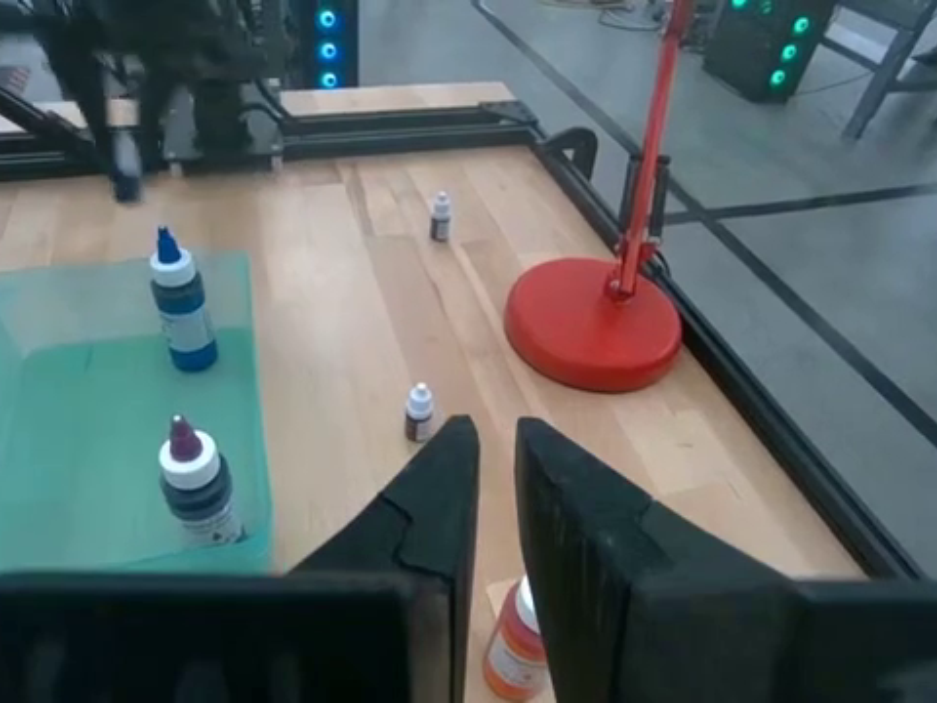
Someone behind the camera is looking at the orange bottle near (514, 662). Which way should they turn their head to see the bigger blue bottle near (176, 276), right or left? left
If the arm must grab whichever item is horizontally nearer the left edge of the image, which does it take, the orange bottle near (514, 662) or the bigger blue bottle near (176, 276)? the bigger blue bottle
